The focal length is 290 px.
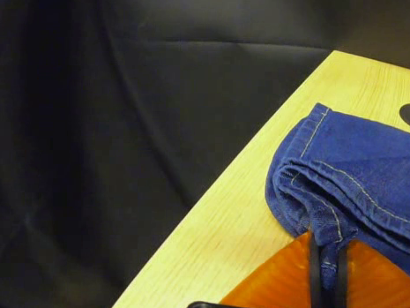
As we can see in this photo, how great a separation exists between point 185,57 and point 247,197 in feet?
1.111

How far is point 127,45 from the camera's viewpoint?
47.0cm

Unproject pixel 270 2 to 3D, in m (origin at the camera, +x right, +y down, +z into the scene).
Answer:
(0.068, -0.224, 0.316)

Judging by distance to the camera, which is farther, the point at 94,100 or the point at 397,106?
the point at 94,100

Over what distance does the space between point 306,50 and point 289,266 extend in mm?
334

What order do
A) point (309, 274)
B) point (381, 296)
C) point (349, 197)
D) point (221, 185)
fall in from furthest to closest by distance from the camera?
point (221, 185) > point (349, 197) > point (309, 274) > point (381, 296)

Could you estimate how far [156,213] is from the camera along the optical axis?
0.676 m

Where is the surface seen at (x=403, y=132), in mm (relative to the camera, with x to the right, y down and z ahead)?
(155, -18, 182)

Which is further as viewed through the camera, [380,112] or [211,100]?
[211,100]

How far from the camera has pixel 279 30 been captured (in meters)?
0.340

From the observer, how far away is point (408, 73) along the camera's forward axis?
269mm

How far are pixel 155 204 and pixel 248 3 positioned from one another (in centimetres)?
52.0

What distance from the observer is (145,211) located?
66.3 centimetres

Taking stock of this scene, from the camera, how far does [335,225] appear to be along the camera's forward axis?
0.129 meters

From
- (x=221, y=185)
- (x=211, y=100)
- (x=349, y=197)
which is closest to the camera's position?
(x=349, y=197)

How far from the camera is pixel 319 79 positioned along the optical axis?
0.271 m

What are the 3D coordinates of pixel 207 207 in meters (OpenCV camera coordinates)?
(0.000, 0.036, 0.171)

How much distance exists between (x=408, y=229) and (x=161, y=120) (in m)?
0.488

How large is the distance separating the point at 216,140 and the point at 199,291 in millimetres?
411

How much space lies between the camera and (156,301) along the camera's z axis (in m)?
0.127

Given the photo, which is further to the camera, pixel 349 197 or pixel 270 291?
pixel 349 197

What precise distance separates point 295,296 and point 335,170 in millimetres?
105

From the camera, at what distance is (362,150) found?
0.175 meters
